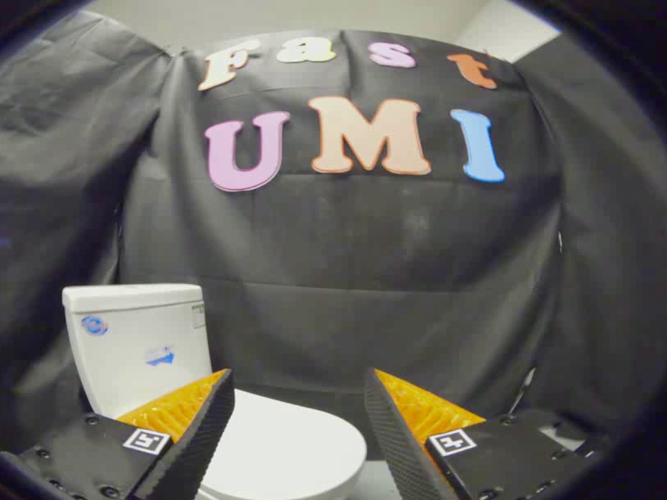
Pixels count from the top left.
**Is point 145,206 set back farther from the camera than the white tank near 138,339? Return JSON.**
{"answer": true}

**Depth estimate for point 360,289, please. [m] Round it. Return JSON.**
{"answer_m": 0.77}

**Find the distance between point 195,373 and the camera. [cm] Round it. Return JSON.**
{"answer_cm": 50}

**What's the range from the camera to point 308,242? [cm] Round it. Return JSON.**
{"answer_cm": 78}

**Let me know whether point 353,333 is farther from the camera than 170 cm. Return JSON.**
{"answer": false}

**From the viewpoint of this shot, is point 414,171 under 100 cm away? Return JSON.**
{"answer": true}

